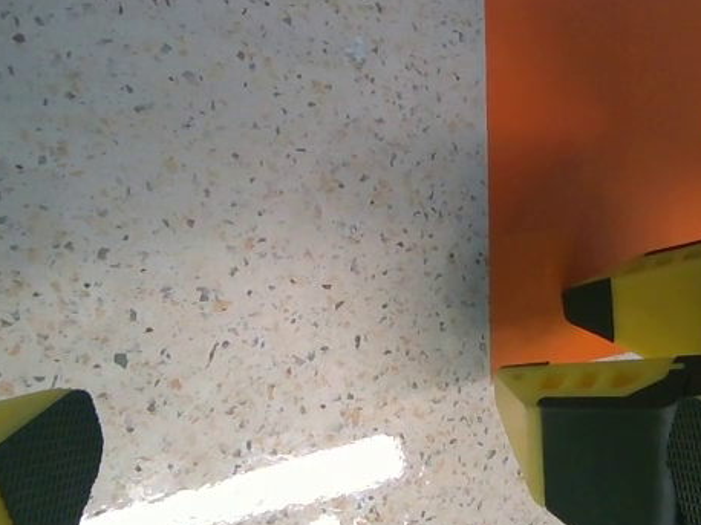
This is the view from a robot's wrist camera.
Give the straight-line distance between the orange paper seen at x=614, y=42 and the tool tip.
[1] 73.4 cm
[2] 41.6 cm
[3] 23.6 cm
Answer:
3
